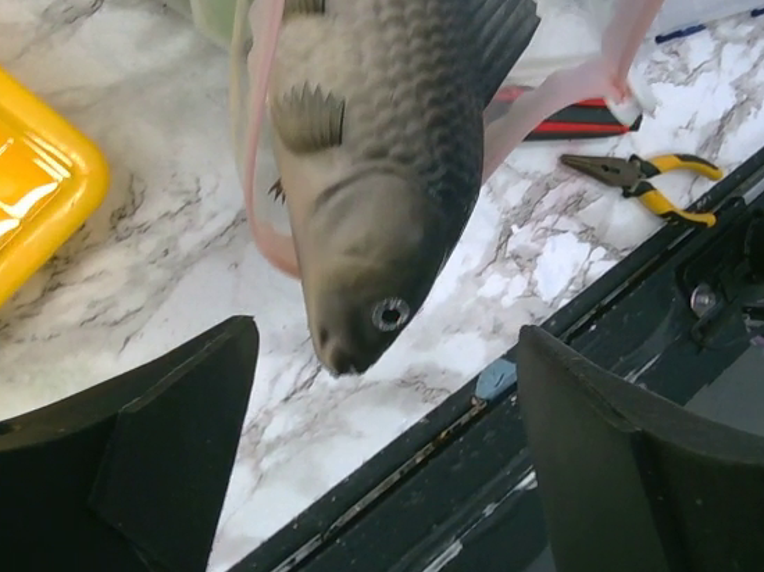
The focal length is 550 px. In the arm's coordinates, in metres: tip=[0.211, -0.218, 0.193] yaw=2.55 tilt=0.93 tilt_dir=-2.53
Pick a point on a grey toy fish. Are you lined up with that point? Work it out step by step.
Grey toy fish: pixel (409, 24)
Going straight down, the gripper lands at: (258, 295)
Gap right in the picture ≈ -0.002 m
Gap up in the picture ≈ 0.077 m
Picture right, in the arm's axes = (cos(yaw), sin(yaw)) = (cos(2.55), sin(2.55)) = (-0.830, 0.558)
Picture up, in the arm's axes = (-sin(yaw), cos(yaw)) = (-0.558, -0.830)
Move = gap right * picture right + gap up * picture up = -0.002 * (-0.830, 0.558) + 0.077 * (-0.558, -0.830) = (-0.041, -0.065) m
New position = tip + move = (0.211, -0.218) + (-0.041, -0.065) = (0.170, -0.283) m
Distance to move = sqrt((-0.041)^2 + (-0.065)^2) = 0.077 m
Lined up (within 0.02 m)? 0.077 >= 0.02, so no
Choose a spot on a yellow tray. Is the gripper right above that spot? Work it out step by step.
Yellow tray: pixel (32, 177)
Going straight down, the gripper lands at: (258, 295)
Gap right in the picture ≈ -0.107 m
Gap up in the picture ≈ 0.061 m
Picture right, in the arm's axes = (cos(yaw), sin(yaw)) = (cos(2.55), sin(2.55)) = (-0.830, 0.558)
Picture up, in the arm's axes = (-sin(yaw), cos(yaw)) = (-0.558, -0.830)
Move = gap right * picture right + gap up * picture up = -0.107 * (-0.830, 0.558) + 0.061 * (-0.558, -0.830) = (0.055, -0.110) m
New position = tip + move = (0.211, -0.218) + (0.055, -0.110) = (0.266, -0.328) m
Distance to move = sqrt(0.055^2 + (-0.110)^2) = 0.123 m
Lined up (within 0.02 m)? 0.123 >= 0.02, so no
